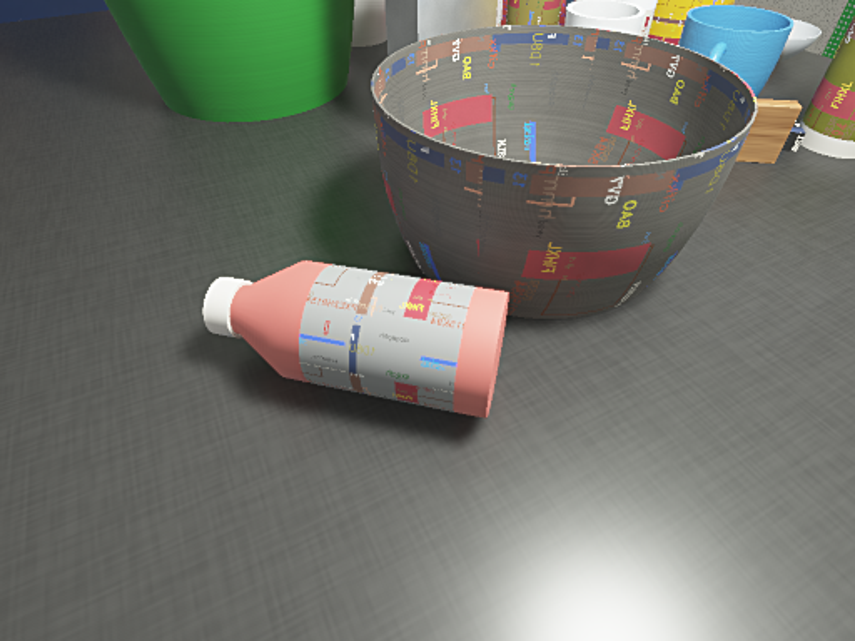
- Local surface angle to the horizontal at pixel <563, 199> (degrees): 89
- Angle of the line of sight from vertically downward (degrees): 45
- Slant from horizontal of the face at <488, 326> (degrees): 20
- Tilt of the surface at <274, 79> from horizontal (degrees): 78
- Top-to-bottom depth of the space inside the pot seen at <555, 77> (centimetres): 9.7
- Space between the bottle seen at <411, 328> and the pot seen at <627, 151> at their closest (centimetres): 1.9
